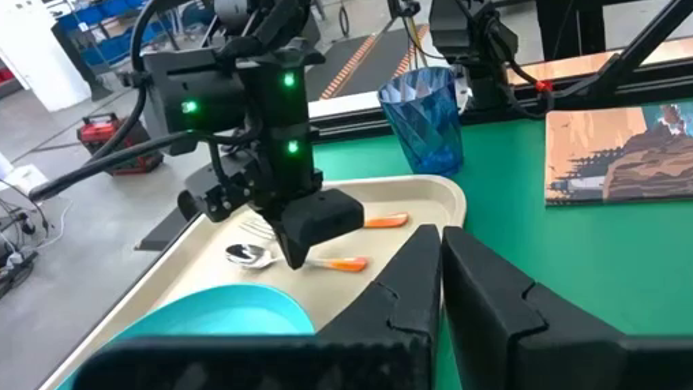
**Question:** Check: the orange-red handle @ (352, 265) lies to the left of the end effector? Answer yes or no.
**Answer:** yes

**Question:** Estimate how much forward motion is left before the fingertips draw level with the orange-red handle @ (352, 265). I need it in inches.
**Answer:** About 11.1 inches, forward only.

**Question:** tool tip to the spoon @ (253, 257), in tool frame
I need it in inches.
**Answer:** I'd say 7.1 inches to the left, 8.4 inches down and 13.4 inches forward.

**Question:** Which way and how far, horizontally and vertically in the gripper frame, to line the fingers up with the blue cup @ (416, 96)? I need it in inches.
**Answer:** To center the blue cup @ (416, 96) on the tool axis, the gripper moves 0.3 inches to the right and 1.8 inches down.

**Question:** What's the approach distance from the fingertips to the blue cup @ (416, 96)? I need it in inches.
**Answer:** Looks like 16.8 inches.

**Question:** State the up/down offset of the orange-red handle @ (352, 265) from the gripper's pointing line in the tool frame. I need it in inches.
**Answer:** About 7.3 inches down.

